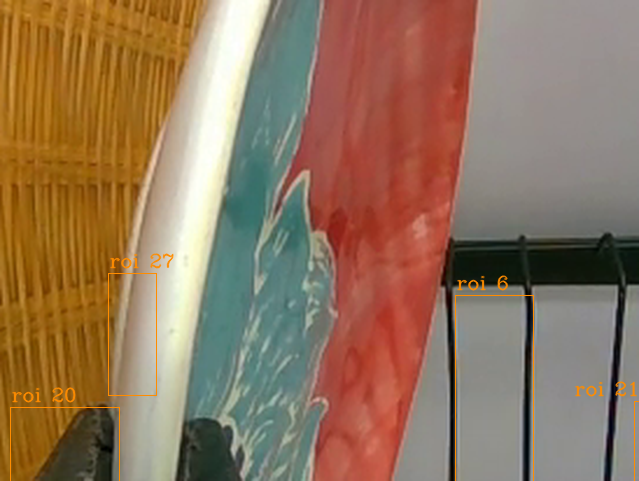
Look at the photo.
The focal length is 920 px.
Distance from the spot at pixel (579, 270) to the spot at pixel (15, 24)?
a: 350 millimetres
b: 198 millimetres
b: 198 millimetres
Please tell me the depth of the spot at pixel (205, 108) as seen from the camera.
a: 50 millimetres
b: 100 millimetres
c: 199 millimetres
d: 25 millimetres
b: 100 millimetres
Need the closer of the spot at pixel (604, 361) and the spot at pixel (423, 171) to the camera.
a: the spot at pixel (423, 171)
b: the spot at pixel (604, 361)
a: the spot at pixel (423, 171)
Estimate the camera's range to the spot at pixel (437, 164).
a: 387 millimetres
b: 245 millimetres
b: 245 millimetres
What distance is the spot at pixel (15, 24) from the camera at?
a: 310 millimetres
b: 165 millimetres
b: 165 millimetres
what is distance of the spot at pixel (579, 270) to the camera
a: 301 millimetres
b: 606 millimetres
a: 301 millimetres
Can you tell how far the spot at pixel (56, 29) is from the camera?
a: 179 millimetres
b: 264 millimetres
a: 179 millimetres
